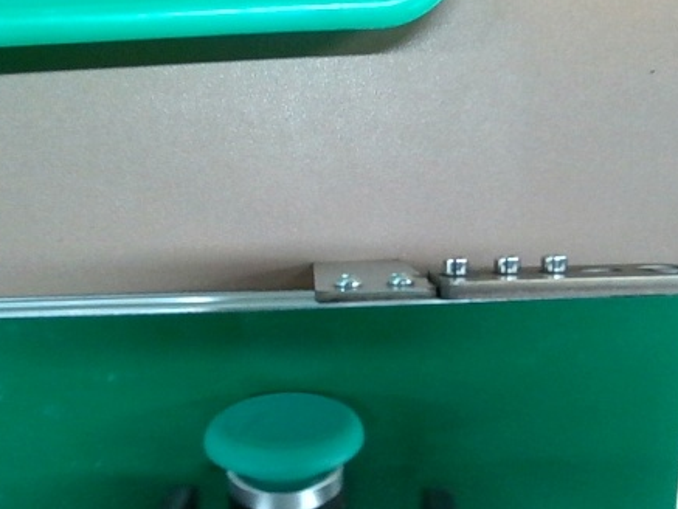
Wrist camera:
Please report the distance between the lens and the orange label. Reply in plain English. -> I don't see an orange label.
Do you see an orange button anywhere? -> no
